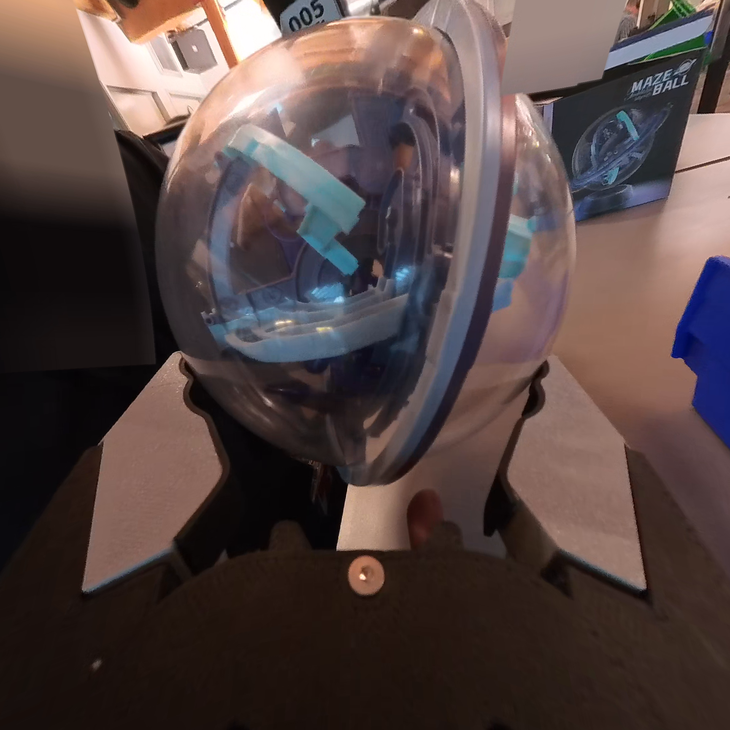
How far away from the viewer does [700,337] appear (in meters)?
0.173

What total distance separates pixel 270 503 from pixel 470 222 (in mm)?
324

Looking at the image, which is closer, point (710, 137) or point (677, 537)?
point (677, 537)

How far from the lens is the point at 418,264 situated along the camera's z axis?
0.234 feet

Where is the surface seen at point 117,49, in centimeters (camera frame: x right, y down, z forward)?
(-303.3, -387.2, 375.6)

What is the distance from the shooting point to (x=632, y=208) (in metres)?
0.458

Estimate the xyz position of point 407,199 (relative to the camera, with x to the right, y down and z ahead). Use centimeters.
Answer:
(1.0, -4.0, 7.3)

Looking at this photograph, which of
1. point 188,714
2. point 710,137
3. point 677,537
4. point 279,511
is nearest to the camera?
point 188,714

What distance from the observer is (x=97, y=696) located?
0.125 feet

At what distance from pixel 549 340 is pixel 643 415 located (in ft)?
0.585

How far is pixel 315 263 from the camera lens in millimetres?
78

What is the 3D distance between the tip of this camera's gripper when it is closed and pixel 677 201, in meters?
0.564

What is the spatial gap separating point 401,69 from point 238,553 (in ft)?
1.166

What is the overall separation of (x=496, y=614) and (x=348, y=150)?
0.099 meters

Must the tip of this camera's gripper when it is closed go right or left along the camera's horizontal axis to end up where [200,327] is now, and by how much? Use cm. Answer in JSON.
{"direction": "left", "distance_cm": 4.8}

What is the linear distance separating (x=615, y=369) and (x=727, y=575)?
142 mm

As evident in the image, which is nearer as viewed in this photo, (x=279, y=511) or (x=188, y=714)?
(x=188, y=714)

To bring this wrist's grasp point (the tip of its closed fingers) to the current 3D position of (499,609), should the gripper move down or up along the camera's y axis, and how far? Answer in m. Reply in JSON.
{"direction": "down", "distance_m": 0.051}

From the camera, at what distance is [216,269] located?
86 millimetres

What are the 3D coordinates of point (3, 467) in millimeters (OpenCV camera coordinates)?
(-220, 62, 187)

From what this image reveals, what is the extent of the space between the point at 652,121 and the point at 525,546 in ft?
1.954

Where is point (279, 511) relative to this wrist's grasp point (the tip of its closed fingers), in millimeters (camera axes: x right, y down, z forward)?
(-88, 166, 165)

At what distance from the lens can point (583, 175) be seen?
442 mm

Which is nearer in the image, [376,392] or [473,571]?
[473,571]

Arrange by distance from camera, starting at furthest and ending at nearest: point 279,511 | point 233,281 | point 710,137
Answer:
point 710,137
point 279,511
point 233,281

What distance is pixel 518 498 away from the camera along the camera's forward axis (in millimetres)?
66

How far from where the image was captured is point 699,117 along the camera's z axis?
2.364 ft
